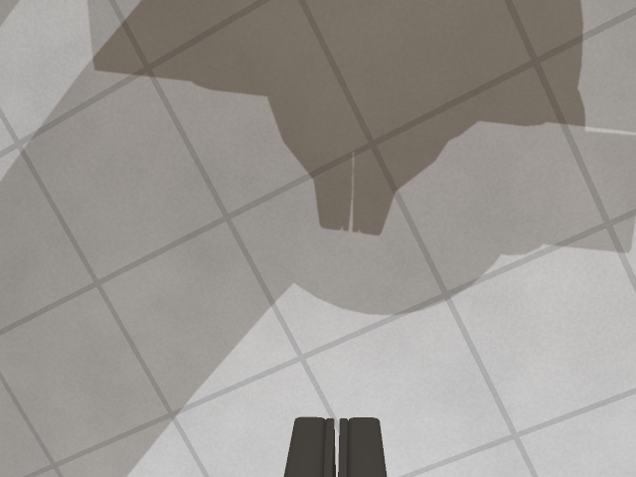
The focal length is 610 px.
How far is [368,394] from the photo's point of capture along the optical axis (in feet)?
0.54

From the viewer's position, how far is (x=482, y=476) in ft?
0.53

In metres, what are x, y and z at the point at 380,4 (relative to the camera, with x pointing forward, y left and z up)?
(0.143, -0.015, 0.055)

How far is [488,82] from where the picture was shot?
5.61 inches

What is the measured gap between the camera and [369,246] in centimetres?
15.6

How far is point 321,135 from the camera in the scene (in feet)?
0.50

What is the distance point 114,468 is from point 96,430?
13 millimetres

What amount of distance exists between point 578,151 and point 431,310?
0.05m

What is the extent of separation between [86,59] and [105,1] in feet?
0.05

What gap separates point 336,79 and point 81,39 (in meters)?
0.07

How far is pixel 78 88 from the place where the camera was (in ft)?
0.53

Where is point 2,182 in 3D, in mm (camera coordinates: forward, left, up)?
(170, 86, 15)

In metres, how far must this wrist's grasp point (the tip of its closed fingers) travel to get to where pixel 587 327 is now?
0.07

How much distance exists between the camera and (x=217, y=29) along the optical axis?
15.1cm

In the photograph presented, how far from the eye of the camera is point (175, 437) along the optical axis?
17.7 centimetres

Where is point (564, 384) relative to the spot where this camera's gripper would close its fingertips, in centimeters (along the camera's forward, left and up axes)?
(4.0, -5.9, 0.2)

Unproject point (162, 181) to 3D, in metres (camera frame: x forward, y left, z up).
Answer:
(0.162, 0.041, 0.015)

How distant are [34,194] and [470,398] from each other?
0.13m

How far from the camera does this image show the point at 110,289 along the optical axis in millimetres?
171
